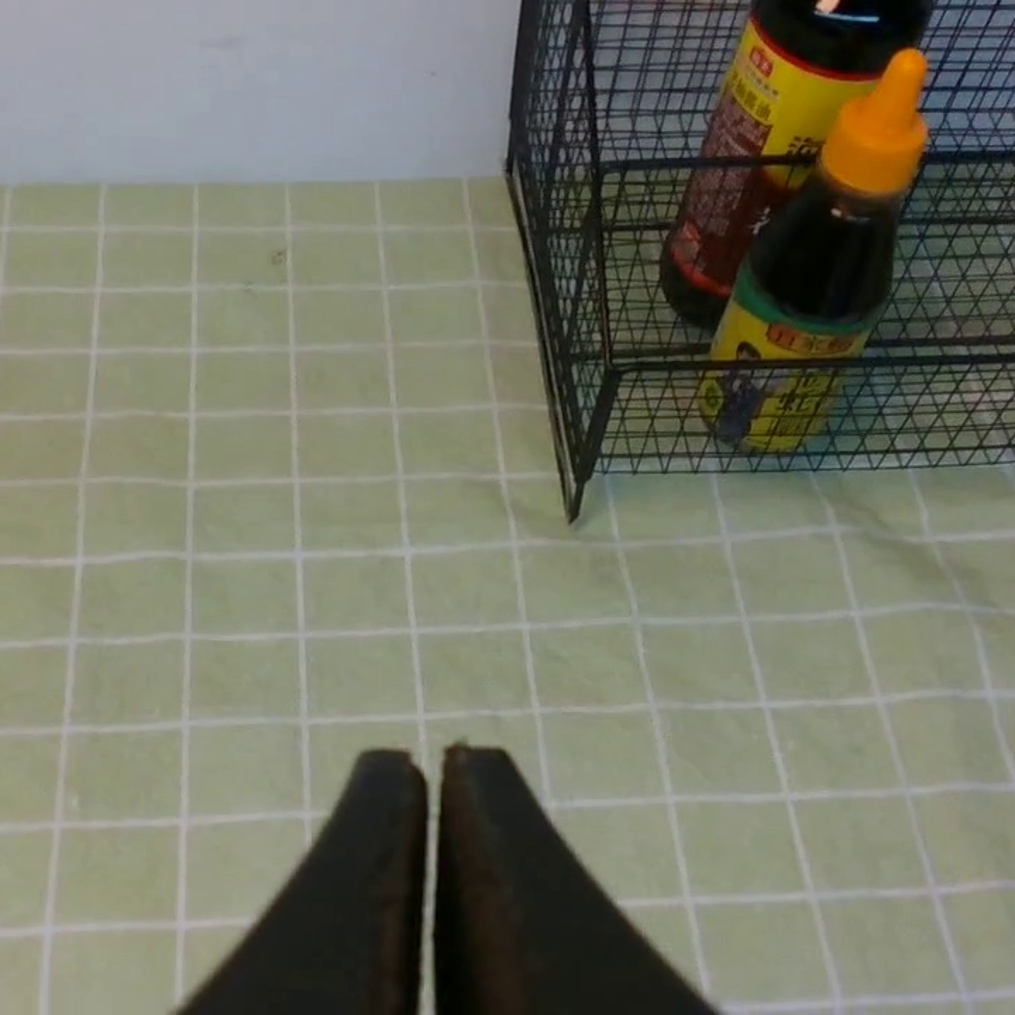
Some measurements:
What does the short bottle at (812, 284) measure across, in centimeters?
4.9 cm

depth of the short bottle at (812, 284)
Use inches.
18.5 in

